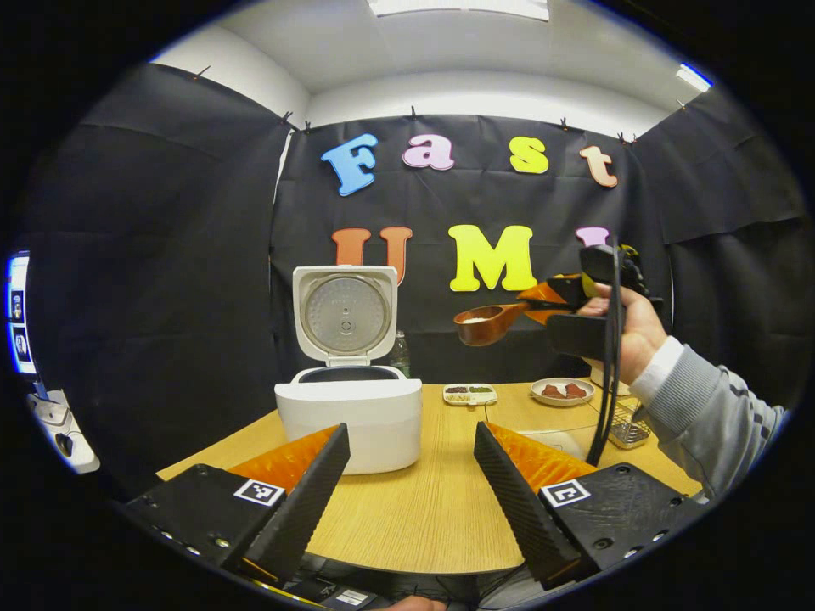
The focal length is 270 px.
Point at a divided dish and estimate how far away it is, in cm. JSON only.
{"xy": [470, 393], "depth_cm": 74.6}
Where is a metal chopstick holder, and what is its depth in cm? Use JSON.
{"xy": [628, 431], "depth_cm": 36.5}
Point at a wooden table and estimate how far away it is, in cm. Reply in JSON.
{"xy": [424, 509], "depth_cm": 26.8}
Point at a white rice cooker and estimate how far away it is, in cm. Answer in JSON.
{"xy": [348, 416], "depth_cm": 32.9}
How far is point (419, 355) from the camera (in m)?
0.993
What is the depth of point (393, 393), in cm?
35.6
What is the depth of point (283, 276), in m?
0.980
